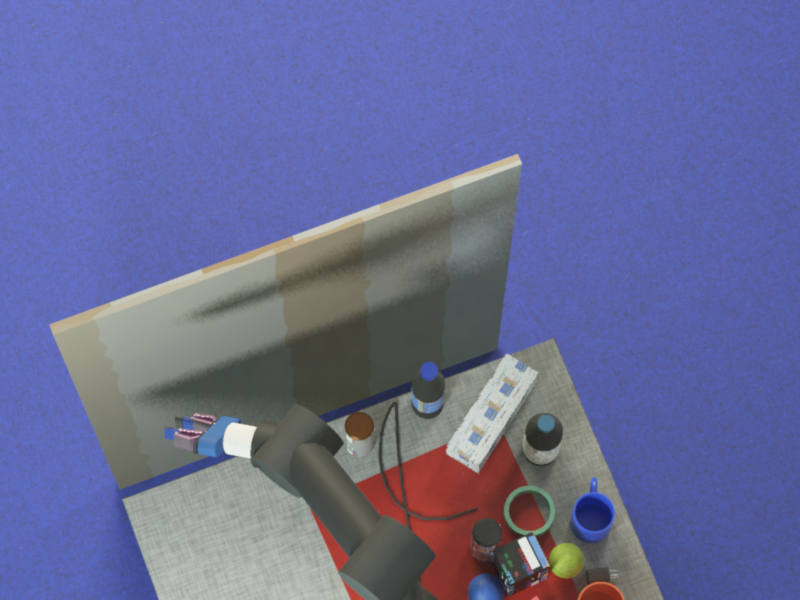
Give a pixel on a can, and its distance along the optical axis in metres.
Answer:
[359, 434], 4.907 metres

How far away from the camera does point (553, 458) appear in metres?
5.003

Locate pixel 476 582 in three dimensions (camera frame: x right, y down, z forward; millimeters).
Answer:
(137, 504, 4907)

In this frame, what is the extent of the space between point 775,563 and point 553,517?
1021 millimetres

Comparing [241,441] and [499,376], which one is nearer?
[241,441]

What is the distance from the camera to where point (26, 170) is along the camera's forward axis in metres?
6.091

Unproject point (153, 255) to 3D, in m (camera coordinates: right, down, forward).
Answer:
(-0.541, -0.098, 6.034)

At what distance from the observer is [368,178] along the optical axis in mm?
6087

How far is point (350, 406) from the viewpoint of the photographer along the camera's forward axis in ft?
19.476

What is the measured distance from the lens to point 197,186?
6.081 metres

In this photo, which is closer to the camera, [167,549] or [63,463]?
[167,549]

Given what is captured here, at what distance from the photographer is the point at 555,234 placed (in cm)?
605.0

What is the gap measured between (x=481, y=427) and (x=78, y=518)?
1236 millimetres

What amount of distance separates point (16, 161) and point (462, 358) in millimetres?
1088

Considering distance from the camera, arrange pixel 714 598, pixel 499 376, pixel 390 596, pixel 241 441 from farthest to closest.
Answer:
pixel 714 598 → pixel 499 376 → pixel 241 441 → pixel 390 596

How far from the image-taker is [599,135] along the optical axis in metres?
6.117

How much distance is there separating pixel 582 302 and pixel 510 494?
1.092 metres

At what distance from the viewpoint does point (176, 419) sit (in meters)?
4.791

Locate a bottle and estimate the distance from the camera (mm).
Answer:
(428,391), 4901 mm
